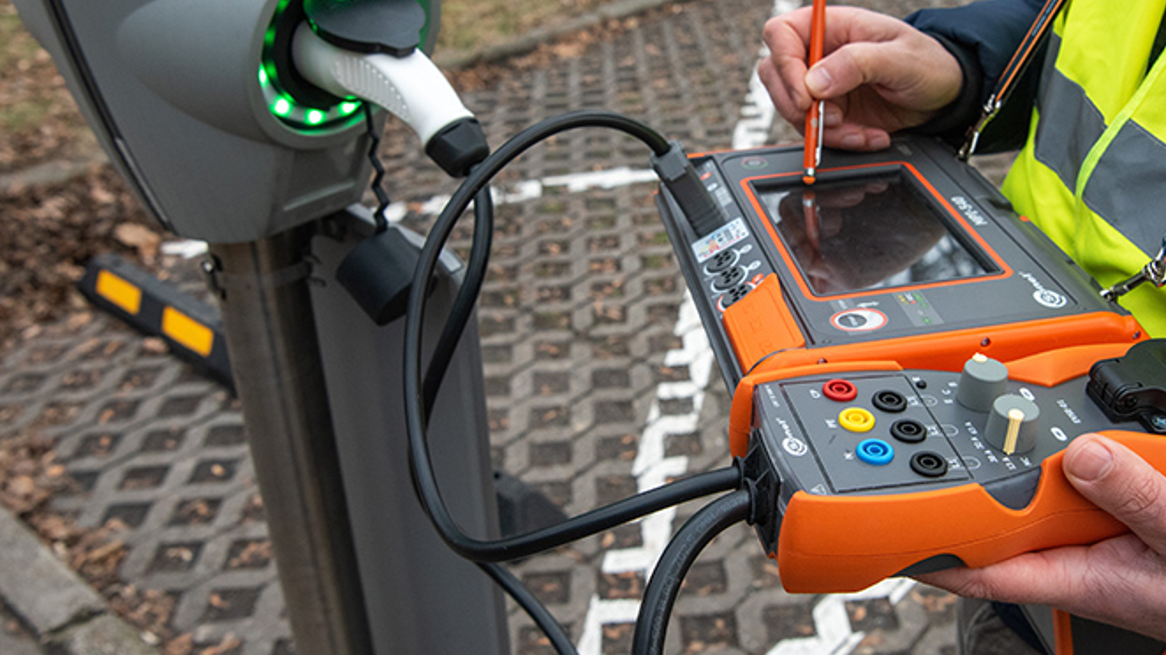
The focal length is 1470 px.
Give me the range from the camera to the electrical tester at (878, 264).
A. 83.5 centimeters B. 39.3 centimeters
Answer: A.
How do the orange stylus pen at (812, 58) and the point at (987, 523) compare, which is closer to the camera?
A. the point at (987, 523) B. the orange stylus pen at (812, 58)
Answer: A.
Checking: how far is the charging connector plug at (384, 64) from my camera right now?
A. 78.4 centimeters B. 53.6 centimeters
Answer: A.
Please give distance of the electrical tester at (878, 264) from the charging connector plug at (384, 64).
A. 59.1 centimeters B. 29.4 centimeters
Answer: B.
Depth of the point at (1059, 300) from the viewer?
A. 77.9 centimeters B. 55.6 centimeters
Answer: A.
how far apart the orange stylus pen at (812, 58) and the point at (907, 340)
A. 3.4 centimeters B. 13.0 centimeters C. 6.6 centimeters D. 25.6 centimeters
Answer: D.
